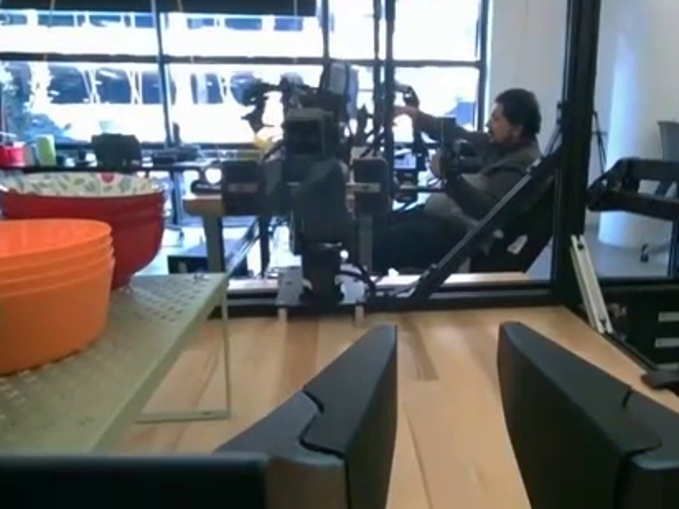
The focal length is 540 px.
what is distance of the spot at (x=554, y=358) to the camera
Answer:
around 8 cm
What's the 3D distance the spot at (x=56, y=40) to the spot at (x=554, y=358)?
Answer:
around 463 cm
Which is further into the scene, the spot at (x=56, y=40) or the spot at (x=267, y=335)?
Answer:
the spot at (x=56, y=40)
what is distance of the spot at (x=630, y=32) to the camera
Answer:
around 348 cm
